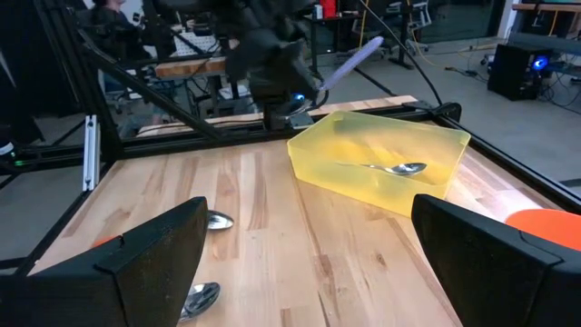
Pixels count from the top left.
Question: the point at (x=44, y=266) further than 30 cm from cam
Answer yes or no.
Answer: yes

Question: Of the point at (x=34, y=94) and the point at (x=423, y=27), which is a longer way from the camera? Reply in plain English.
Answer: The point at (x=423, y=27), by depth.

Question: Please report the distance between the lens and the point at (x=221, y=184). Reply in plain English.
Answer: Roughly 52.9 cm.

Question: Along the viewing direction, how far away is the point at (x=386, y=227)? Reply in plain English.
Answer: Roughly 40.4 cm.

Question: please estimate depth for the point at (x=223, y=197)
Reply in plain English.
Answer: 49.6 cm or so.

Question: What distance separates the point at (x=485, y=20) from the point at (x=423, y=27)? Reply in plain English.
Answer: They're about 110.8 cm apart.

